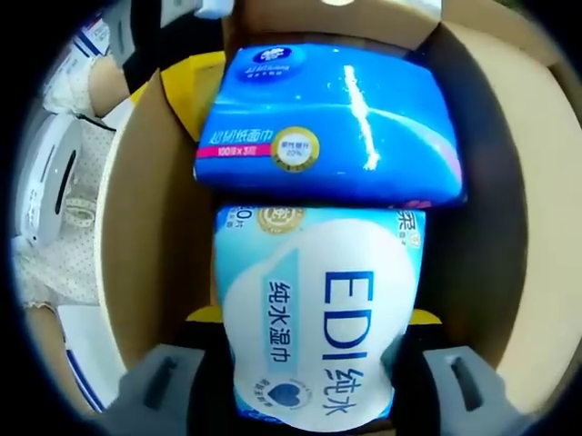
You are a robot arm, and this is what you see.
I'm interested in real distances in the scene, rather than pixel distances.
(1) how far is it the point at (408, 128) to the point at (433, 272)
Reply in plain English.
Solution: Going straight from the point at (408, 128) to the point at (433, 272) covers 91 mm.
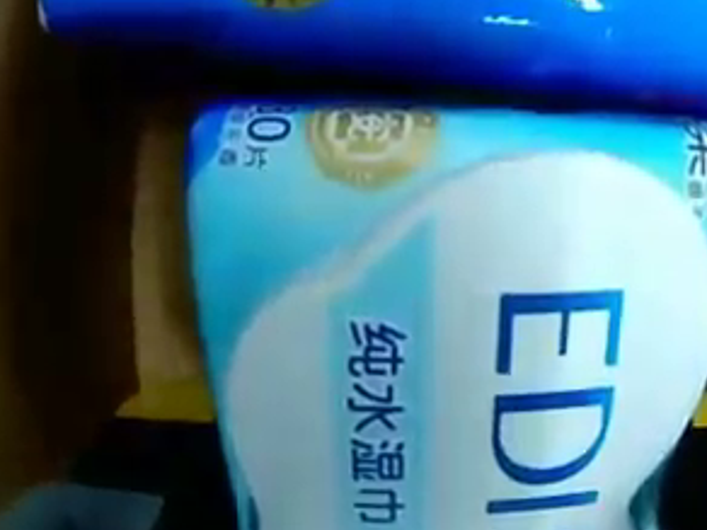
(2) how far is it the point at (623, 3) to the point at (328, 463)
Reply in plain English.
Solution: Going straight from the point at (623, 3) to the point at (328, 463) covers 79 mm.
